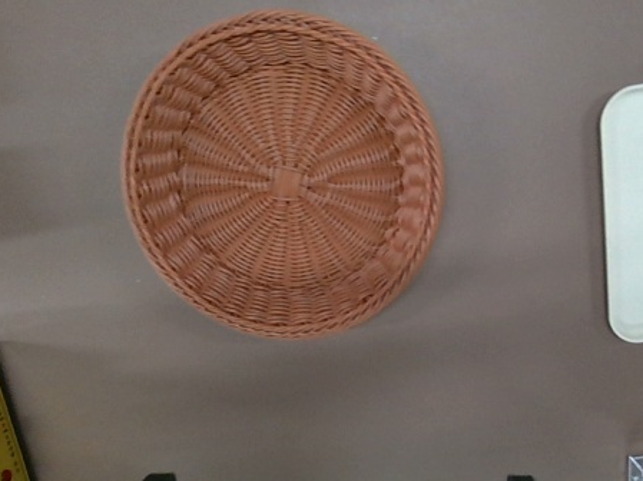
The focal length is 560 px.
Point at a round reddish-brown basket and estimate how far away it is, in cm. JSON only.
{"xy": [284, 186], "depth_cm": 54.5}
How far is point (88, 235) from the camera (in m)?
0.57
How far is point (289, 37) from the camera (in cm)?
47.9
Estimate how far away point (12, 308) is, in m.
0.59
